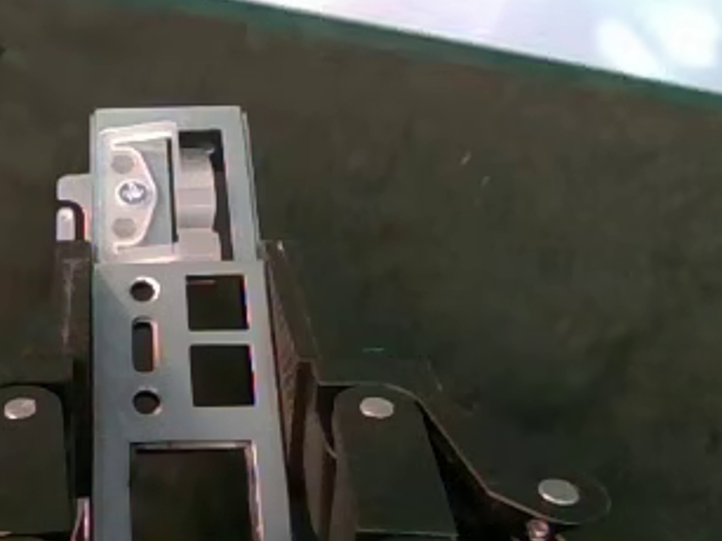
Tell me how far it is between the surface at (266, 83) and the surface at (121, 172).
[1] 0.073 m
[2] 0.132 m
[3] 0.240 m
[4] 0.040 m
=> 1
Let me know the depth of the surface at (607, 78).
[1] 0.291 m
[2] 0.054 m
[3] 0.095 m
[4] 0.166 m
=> 1
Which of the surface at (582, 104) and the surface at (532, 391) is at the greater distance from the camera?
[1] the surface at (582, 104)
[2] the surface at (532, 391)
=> 1
